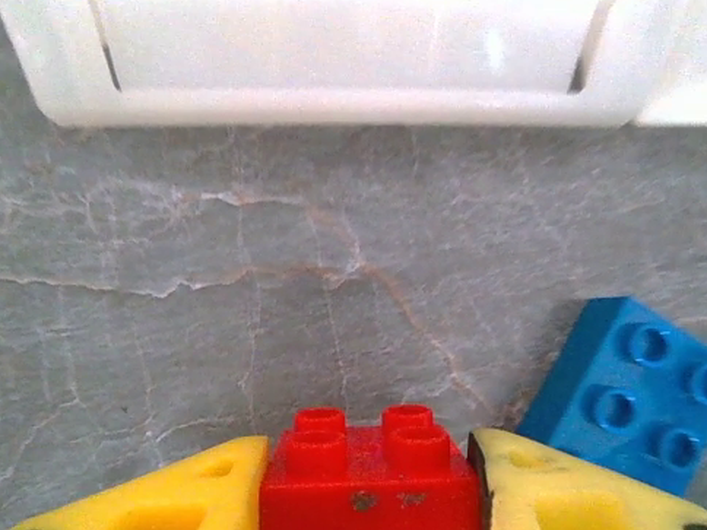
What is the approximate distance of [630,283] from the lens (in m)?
0.145

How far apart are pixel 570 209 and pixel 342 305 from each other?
64 millimetres

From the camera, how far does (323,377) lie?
0.138 m

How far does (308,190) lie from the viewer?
0.142 metres

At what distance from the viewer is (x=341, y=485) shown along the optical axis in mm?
81

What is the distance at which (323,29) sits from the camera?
106 mm

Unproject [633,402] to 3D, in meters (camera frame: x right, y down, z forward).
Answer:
(0.059, 0.029, 0.120)

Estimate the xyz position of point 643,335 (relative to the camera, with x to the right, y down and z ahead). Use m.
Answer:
(0.064, 0.015, 0.124)

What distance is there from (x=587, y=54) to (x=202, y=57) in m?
0.076

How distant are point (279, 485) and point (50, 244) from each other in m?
0.090

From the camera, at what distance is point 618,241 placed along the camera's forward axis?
146 millimetres

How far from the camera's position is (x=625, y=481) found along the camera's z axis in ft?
0.238

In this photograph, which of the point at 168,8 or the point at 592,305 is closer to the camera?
the point at 168,8

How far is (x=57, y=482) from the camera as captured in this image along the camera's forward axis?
0.132m

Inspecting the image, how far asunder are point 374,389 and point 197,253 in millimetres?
53

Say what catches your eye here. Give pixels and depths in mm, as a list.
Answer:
- worktop (206, 250): 139 mm
- red brick (368, 504): 81 mm
- containers (349, 31): 107 mm

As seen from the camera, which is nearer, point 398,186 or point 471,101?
point 471,101
